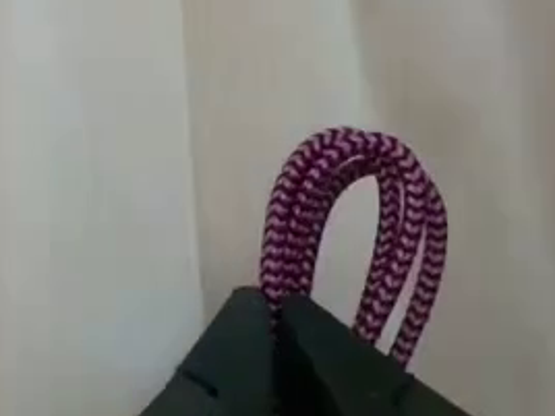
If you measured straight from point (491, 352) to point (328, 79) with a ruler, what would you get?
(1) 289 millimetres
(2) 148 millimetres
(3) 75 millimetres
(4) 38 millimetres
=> (3) 75 millimetres
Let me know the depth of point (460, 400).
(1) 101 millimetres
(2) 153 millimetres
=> (2) 153 millimetres
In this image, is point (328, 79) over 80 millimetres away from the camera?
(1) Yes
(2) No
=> (1) Yes
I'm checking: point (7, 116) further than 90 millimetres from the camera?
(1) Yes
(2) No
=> (1) Yes
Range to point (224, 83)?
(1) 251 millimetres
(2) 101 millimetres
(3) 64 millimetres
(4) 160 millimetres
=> (4) 160 millimetres
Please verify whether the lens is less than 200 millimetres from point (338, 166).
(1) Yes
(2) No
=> (1) Yes
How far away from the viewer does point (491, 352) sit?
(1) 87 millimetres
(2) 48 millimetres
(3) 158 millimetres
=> (3) 158 millimetres
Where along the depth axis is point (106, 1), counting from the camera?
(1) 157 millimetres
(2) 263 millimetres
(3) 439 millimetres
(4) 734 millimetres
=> (1) 157 millimetres
